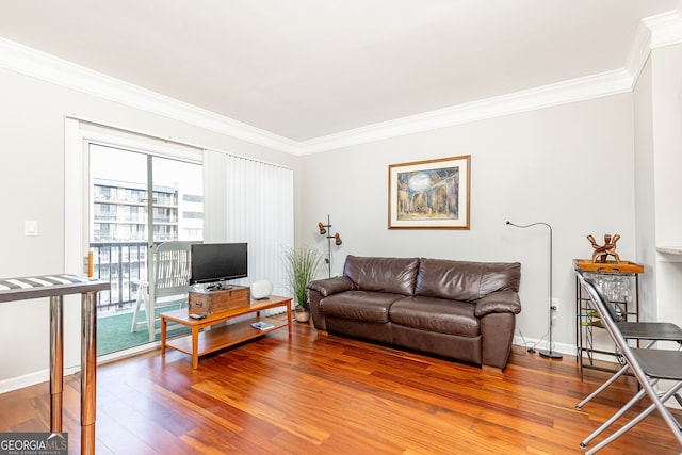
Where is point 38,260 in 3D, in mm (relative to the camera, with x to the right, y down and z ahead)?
(-2389, 261, 2580)

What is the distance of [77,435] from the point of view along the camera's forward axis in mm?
1900

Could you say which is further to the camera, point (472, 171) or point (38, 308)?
point (472, 171)

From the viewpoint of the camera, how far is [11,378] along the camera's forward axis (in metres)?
2.43

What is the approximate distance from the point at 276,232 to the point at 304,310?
3.74 ft

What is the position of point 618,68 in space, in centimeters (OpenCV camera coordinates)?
(239, -137, 281)

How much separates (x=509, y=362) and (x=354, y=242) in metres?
2.32

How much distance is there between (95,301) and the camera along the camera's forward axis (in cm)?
140

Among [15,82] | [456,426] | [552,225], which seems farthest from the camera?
[552,225]

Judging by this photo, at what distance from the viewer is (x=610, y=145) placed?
2955mm

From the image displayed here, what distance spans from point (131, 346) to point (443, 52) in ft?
12.7

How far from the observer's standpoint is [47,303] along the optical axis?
2615 mm

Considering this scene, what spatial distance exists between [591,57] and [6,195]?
15.3 feet

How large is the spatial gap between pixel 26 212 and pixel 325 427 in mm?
2743

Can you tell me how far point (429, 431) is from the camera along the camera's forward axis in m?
1.92

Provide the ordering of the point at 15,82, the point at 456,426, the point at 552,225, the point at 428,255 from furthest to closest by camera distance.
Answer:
the point at 428,255, the point at 552,225, the point at 15,82, the point at 456,426

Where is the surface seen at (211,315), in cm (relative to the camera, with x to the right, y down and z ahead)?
(-121, 82, 304)

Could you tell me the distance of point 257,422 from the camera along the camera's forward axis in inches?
79.8

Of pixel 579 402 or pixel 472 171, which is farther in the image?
pixel 472 171

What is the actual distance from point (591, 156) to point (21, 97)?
4.82 metres

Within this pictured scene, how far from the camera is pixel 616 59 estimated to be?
105 inches

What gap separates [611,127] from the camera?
295 cm

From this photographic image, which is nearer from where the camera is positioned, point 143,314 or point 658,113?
point 658,113
